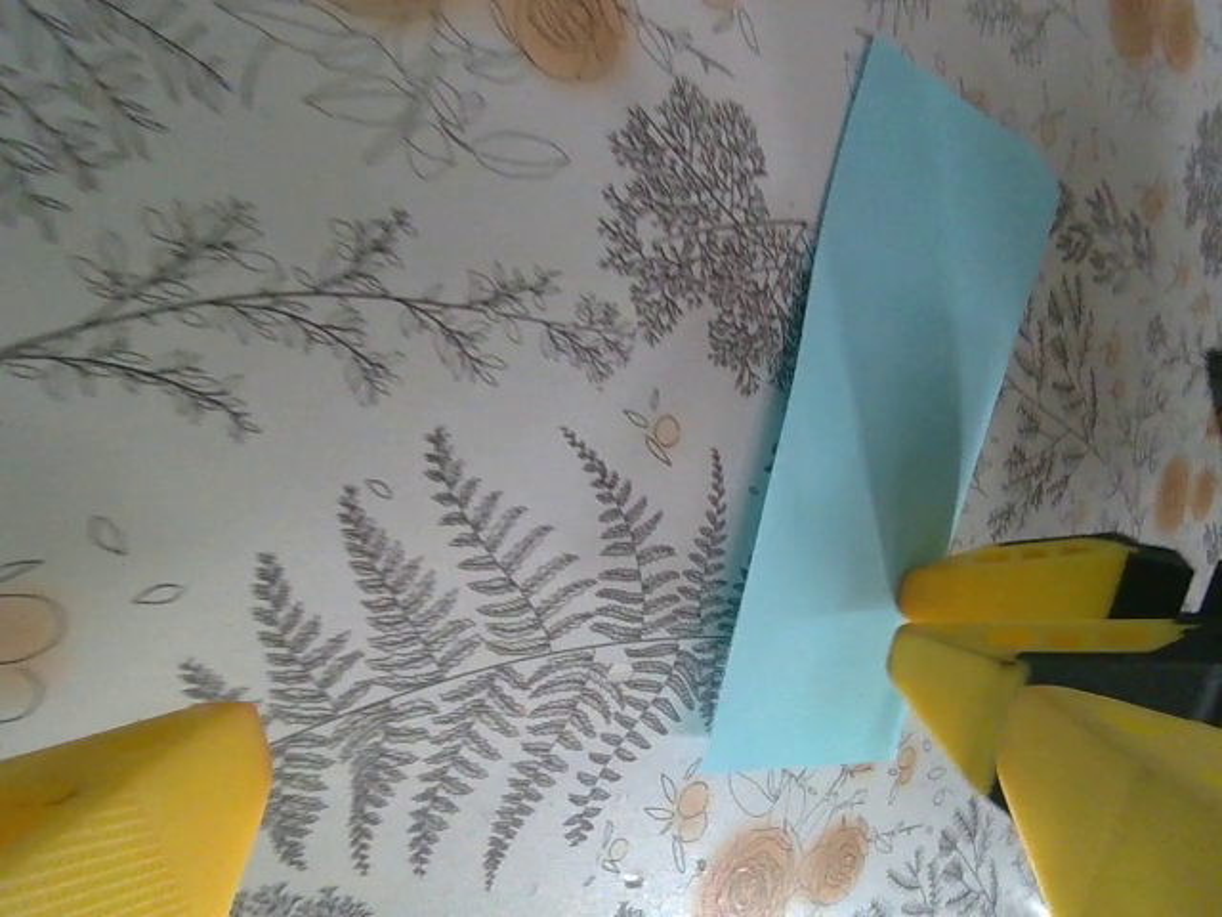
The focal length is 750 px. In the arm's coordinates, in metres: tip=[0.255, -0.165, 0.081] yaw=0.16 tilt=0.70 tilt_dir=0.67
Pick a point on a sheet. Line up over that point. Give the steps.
Sheet: pixel (898, 363)
Spot straight below the gripper: (430, 601)
Error right in the image ≈ 0.143 m
Error up in the image ≈ 0.045 m
Image right, in the arm's axes = (cos(yaw), sin(yaw)) = (cos(0.16), sin(0.16)) = (0.987, 0.159)
Image up, in the arm's axes = (-sin(yaw), cos(yaw)) = (-0.159, 0.987)
Move = error right · image right + error up · image up = 0.143 · (0.987, 0.159) + 0.045 · (-0.159, 0.987) = (0.134, 0.067) m
Target = tip + move = (0.255, -0.165) + (0.134, 0.067) = (0.389, -0.098) m
Distance to move = √(0.134² + 0.067²) = 0.150 m
Lined up already (within 0.02 m)? 0.150 ≥ 0.02, so no
